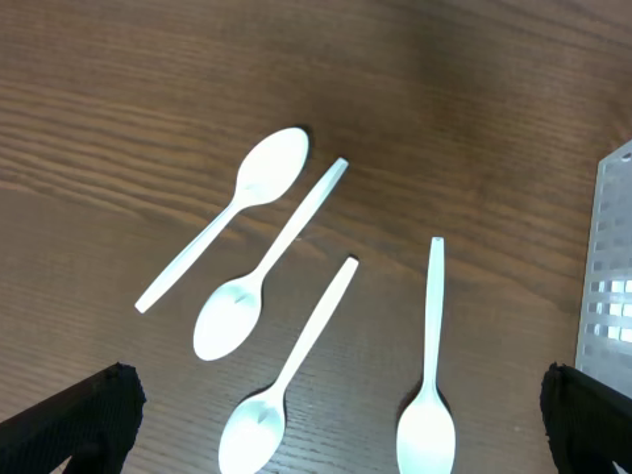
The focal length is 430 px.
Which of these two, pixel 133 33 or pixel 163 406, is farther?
pixel 133 33

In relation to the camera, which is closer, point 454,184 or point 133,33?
point 454,184

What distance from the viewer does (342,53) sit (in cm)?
31.5

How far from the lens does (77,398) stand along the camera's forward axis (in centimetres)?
7.8

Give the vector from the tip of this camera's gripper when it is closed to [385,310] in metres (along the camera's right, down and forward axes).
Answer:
(0.044, 0.016, 0.196)

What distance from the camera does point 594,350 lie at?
0.258m

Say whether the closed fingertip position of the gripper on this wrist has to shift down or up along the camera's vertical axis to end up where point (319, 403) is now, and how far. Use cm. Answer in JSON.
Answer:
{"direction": "down", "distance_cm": 7.8}

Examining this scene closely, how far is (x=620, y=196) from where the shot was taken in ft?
0.826

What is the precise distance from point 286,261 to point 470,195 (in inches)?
5.40

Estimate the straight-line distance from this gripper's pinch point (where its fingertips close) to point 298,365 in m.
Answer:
0.204

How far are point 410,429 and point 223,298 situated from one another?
15.4cm

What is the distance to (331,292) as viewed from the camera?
0.295 meters

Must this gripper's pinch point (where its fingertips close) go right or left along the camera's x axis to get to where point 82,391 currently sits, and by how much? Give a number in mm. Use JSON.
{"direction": "left", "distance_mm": 47}

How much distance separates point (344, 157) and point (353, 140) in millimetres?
14

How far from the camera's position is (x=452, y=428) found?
0.908 feet

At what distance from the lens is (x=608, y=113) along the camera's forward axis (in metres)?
0.295

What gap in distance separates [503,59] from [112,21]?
11.66 inches

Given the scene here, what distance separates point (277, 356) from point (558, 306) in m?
0.195

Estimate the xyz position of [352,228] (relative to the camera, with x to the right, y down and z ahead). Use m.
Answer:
(0.026, -0.006, 0.299)

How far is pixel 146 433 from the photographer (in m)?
0.294

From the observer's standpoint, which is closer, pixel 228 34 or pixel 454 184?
pixel 454 184

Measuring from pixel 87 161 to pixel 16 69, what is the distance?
0.312ft

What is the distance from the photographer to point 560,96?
299 mm

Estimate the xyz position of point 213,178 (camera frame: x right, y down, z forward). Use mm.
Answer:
(-73, -42, 311)

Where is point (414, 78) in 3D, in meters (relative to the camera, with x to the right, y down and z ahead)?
(0.072, -0.116, 0.309)
